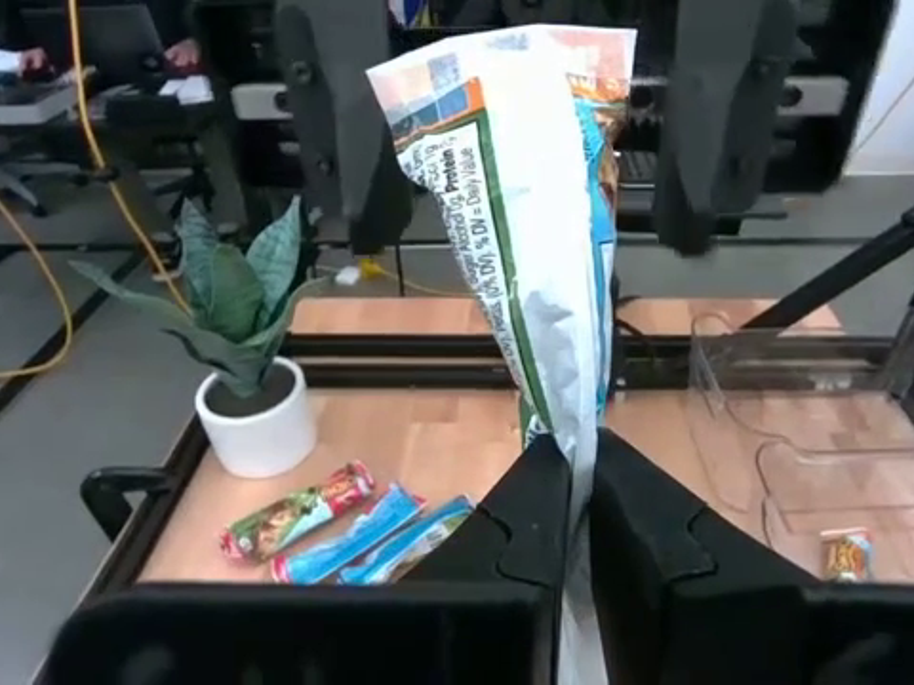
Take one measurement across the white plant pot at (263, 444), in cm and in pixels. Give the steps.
Real size ≈ 8.9 cm
Opposite edges: (208, 433), (309, 408)
Size in the image = √((309 - 208)² + (433 - 408)²) = 104 px
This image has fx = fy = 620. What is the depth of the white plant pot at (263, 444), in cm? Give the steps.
Distance = focal length × real size / size in the image = 620 × 8.9 / 104 = 53.1 cm
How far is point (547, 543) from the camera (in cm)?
6.5
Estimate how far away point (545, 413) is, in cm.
9.6
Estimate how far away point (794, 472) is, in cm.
58.1
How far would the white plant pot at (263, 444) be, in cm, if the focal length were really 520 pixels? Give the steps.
Distance = focal length × real size / size in the image = 520 × 8.9 / 104 = 44.5 cm
